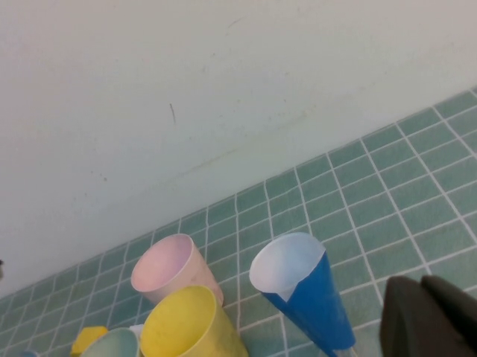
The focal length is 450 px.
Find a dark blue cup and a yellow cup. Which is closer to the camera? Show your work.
Dark blue cup: pixel (298, 291), depth ≈ 29.0 cm
Yellow cup: pixel (190, 323), depth ≈ 39.9 cm
Comparison: 29.0 < 39.9
Closer: dark blue cup
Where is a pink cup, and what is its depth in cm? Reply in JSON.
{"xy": [170, 268], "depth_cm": 48.0}
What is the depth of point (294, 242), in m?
0.33
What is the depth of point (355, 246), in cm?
43.4
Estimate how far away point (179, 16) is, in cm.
47.9
